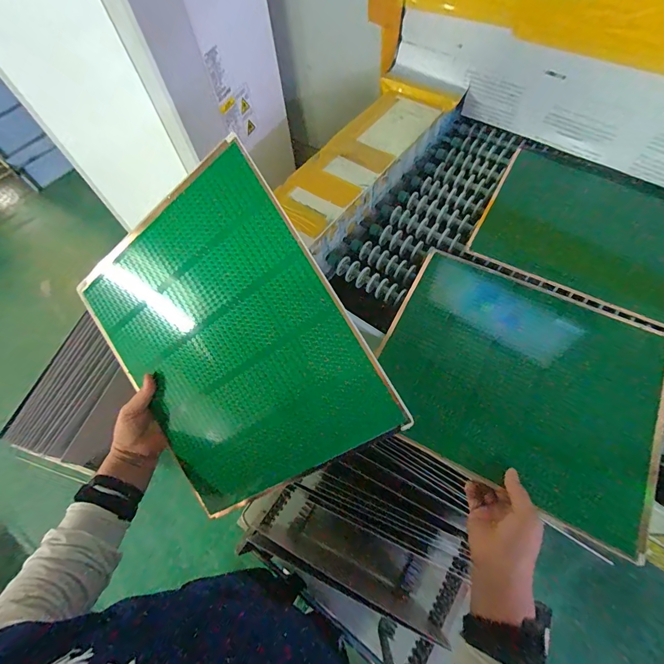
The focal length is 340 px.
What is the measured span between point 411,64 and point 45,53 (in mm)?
809

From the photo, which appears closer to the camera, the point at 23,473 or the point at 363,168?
the point at 363,168

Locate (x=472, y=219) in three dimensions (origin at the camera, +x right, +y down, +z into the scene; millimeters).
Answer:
(280, -225, 683)

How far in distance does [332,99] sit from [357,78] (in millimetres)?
92

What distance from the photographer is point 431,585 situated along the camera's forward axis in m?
0.784

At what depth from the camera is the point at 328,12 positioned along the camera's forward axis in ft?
2.569

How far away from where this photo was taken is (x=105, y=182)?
108.6 cm

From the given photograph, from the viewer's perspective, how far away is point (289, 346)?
42.4cm

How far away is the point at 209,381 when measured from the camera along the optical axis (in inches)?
18.42

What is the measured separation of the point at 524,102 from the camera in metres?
0.695

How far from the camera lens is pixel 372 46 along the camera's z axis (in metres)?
0.793

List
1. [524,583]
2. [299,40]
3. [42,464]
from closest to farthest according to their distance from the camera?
1. [524,583]
2. [299,40]
3. [42,464]

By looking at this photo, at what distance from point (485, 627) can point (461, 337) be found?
415 mm

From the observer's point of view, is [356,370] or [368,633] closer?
[356,370]

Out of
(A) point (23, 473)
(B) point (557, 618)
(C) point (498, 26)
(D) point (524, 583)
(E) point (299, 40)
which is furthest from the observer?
(A) point (23, 473)

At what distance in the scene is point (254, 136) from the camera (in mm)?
884

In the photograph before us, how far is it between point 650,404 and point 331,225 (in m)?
0.563

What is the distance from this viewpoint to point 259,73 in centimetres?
80.9

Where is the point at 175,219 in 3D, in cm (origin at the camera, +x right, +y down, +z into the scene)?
(-20.3, -14.6, 44.5)

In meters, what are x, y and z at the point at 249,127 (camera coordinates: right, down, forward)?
(-0.207, -0.509, 0.854)

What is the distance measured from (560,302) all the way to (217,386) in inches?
22.15

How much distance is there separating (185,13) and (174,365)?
24.40 inches

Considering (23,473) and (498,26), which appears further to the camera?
(23,473)
